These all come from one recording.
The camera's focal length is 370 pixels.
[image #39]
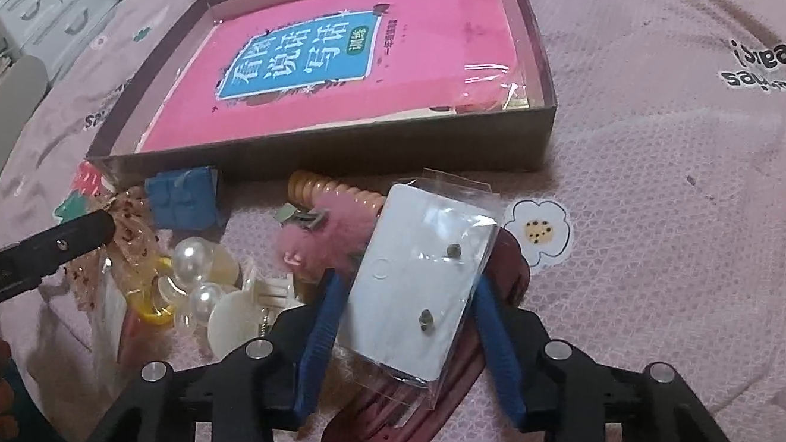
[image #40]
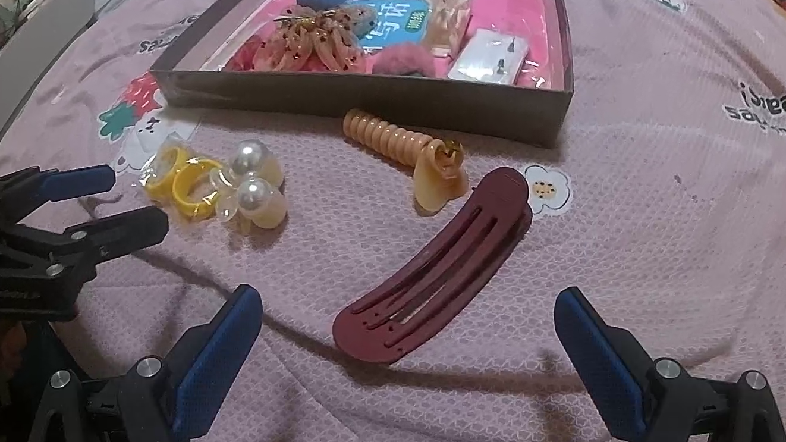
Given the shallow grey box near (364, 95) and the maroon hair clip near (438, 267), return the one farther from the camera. Farther: the shallow grey box
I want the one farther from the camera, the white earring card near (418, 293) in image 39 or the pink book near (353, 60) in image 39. It would be the pink book.
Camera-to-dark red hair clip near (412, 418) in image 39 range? That's 4.4 inches.
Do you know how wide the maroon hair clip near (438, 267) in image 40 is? Something like 1.3 inches.
